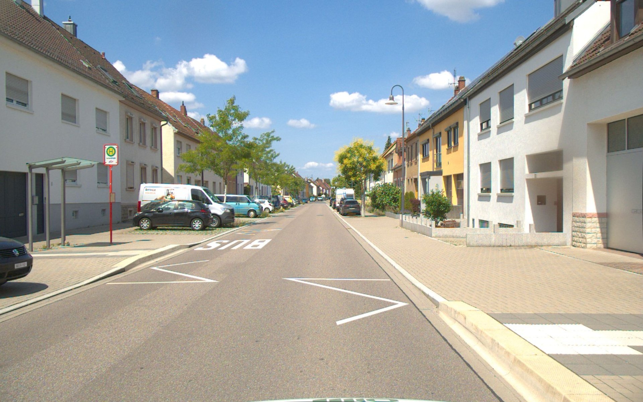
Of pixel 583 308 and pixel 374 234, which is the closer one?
pixel 583 308

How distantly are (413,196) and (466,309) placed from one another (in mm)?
38223

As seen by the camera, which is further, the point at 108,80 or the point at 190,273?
the point at 108,80

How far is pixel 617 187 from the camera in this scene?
15.2m

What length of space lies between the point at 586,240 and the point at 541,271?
564cm

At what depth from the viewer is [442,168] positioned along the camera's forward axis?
3640cm

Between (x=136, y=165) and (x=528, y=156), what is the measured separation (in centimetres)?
2536

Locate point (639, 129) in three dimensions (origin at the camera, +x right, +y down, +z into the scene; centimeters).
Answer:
(804, -167, 1389)

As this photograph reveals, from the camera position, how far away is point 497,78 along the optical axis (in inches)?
935

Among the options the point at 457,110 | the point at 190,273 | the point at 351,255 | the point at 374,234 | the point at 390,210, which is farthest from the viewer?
the point at 390,210

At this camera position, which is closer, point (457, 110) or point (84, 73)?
point (84, 73)

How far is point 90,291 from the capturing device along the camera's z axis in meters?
9.46

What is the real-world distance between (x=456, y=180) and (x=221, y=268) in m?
23.4

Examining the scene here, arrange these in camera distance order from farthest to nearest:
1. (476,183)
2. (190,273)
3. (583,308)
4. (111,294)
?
1. (476,183)
2. (190,273)
3. (111,294)
4. (583,308)

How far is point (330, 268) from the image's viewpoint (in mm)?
12249

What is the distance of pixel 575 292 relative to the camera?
8.31 metres

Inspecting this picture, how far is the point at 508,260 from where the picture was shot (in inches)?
510

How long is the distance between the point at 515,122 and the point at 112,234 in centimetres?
1829

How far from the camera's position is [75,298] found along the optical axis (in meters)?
8.89

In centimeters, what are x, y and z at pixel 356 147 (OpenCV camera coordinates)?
(246, -391, 4467)

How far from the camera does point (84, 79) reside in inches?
1064

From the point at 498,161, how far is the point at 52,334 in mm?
20980

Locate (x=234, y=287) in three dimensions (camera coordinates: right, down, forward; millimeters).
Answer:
(-1647, 1527, 9684)
